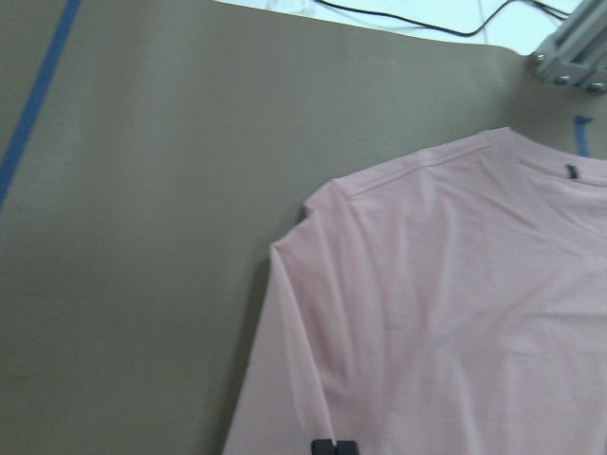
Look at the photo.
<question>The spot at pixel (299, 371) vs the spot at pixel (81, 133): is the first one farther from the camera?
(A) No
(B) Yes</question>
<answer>A</answer>
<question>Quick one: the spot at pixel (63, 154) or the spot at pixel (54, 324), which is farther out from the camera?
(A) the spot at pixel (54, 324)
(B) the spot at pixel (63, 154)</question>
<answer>B</answer>
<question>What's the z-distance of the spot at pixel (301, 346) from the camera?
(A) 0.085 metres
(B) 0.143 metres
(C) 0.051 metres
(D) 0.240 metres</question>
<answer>D</answer>
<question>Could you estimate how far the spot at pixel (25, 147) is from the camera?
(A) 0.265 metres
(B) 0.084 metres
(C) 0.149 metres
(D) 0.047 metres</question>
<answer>A</answer>
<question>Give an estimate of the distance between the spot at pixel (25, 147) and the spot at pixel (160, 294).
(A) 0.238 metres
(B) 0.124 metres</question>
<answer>B</answer>
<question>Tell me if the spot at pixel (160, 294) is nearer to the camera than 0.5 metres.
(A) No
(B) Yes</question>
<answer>B</answer>
